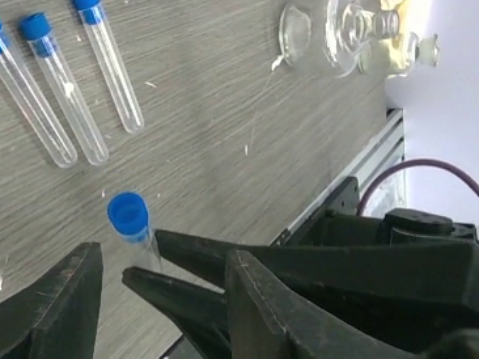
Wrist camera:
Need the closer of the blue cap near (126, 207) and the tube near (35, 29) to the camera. the blue cap
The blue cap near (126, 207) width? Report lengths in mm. about 13 mm
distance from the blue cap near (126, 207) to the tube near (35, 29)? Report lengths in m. about 0.117 m
